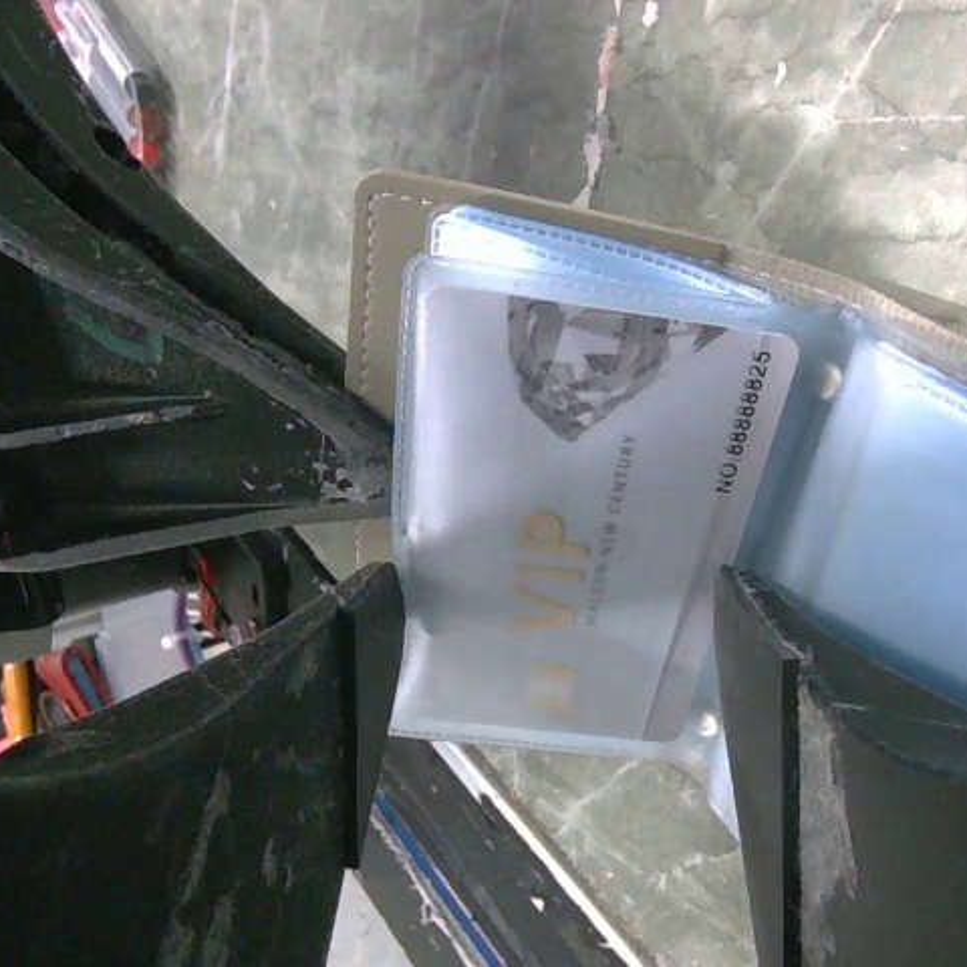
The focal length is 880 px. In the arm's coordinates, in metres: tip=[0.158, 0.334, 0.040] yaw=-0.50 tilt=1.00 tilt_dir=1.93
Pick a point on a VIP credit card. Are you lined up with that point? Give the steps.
VIP credit card: at (593, 401)
Going straight down, the gripper lands at: (560, 588)
Error right in the picture ~ 0.016 m
Error up in the picture ~ 0.035 m
Picture right, in the arm's axes = (cos(yaw), sin(yaw)) = (cos(-0.50), sin(-0.50)) = (0.878, -0.479)
Picture up, in the arm's axes = (-sin(yaw), cos(yaw)) = (0.479, 0.878)
Move = error right * picture right + error up * picture up = 0.016 * (0.878, -0.479) + 0.035 * (0.479, 0.878) = (0.031, 0.023) m
New position = tip + move = (0.158, 0.334) + (0.031, 0.023) = (0.189, 0.357) m
Length of the move = sqrt(0.031**2 + 0.023**2) = 0.039 m
Lined up (within 0.02 m)? 0.039 >= 0.02, so no
